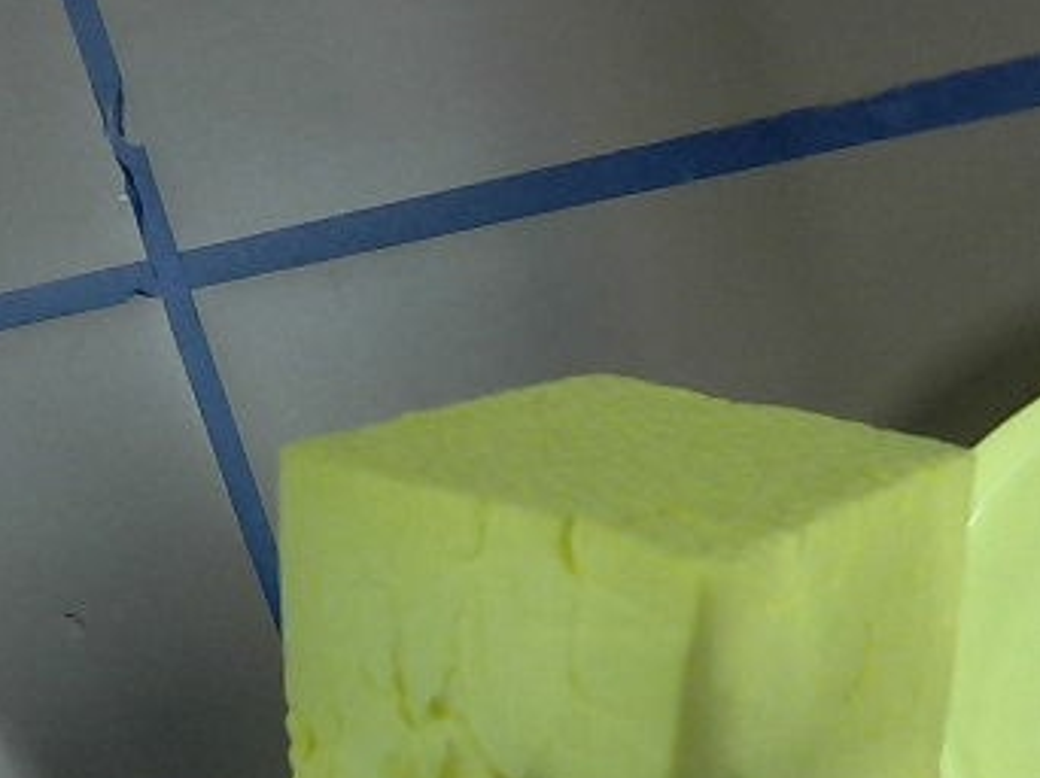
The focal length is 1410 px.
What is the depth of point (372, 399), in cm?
35.9
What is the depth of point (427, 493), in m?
0.160
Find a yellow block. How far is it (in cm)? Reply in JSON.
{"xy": [618, 624], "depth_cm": 14.5}
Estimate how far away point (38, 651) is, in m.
0.442
